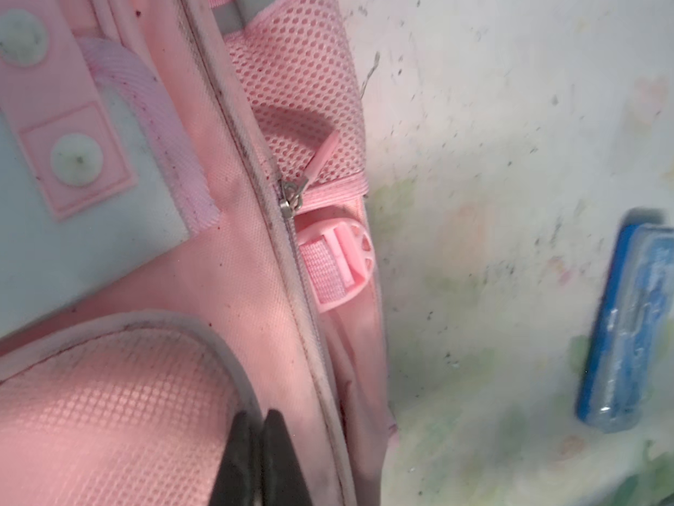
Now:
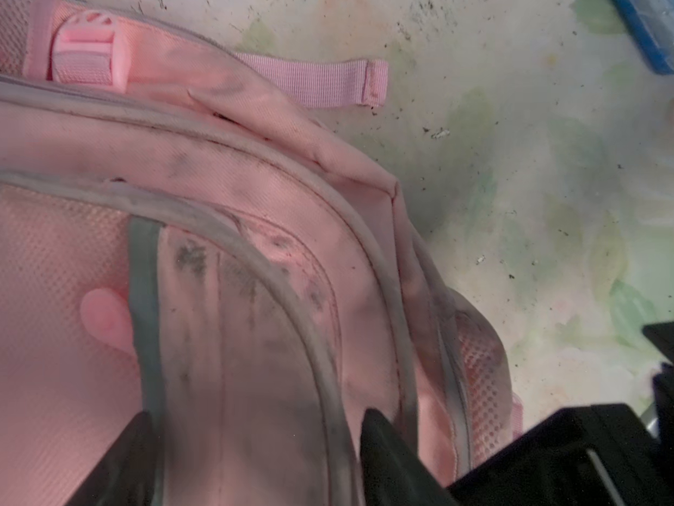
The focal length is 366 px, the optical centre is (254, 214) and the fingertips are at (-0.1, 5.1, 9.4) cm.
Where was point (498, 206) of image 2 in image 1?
[447, 439]
